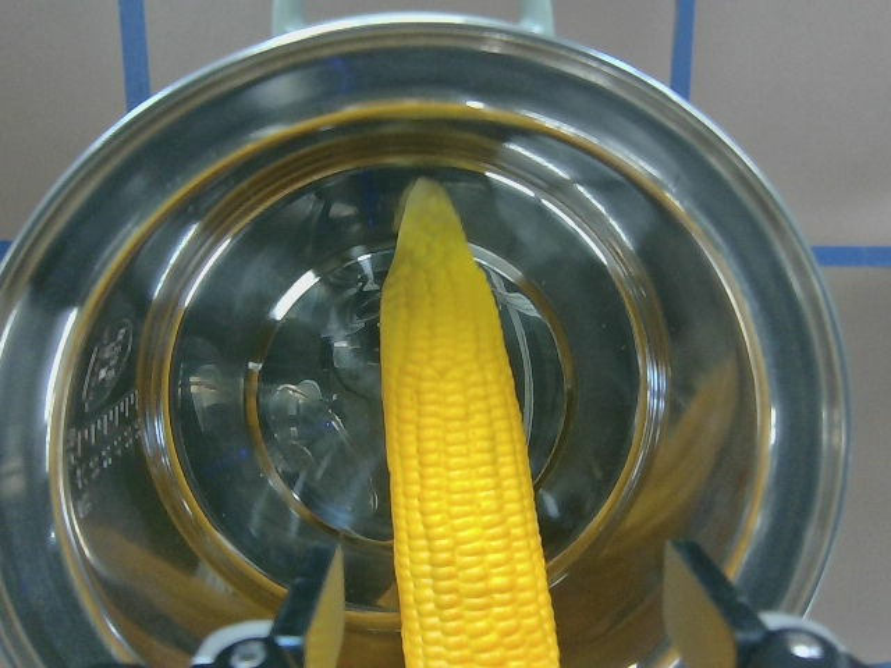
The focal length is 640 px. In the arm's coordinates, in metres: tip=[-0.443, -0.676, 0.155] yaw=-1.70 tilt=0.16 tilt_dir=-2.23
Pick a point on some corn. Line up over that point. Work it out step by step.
Corn: at (453, 419)
Going straight down, the gripper lands at: (470, 495)
Error right in the picture ≈ -0.004 m
Error up in the picture ≈ 0.023 m
Picture right, in the arm's axes = (cos(yaw), sin(yaw)) = (cos(-1.70), sin(-1.70)) = (-0.129, -0.992)
Picture up, in the arm's axes = (-sin(yaw), cos(yaw)) = (0.992, -0.129)
Move = error right × picture right + error up × picture up = -0.004 × (-0.129, -0.992) + 0.023 × (0.992, -0.129) = (0.023, 0.001) m
Goal = tip + move = (-0.443, -0.676) + (0.023, 0.001) = (-0.420, -0.675) m
Length of the move = √(0.023² + 0.001²) = 0.023 m
Lined up before moving (within 0.02 m)? 0.023 ≥ 0.02, so no
